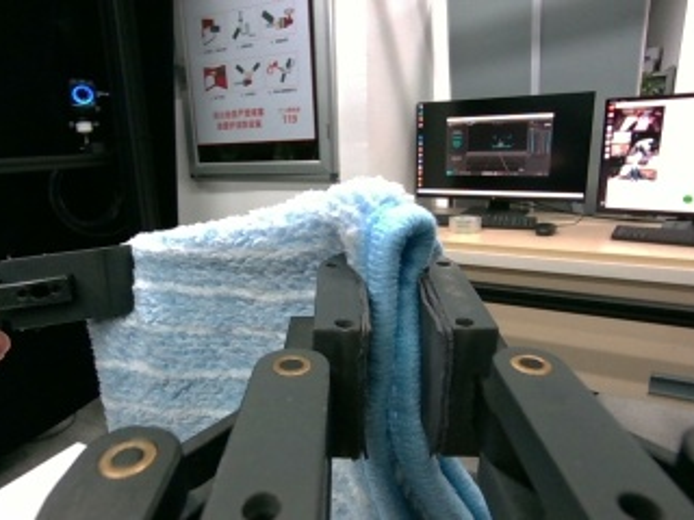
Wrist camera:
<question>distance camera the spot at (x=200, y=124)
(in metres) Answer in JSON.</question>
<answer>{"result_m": 1.73}</answer>
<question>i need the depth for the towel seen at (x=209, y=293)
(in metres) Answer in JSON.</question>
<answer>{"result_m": 0.14}</answer>
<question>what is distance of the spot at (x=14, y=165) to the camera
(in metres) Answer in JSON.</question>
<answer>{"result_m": 1.30}</answer>
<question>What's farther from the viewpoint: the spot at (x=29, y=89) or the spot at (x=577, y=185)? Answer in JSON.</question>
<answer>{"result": "spot at (x=577, y=185)"}</answer>
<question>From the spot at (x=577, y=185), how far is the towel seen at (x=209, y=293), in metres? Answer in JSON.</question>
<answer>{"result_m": 1.68}</answer>
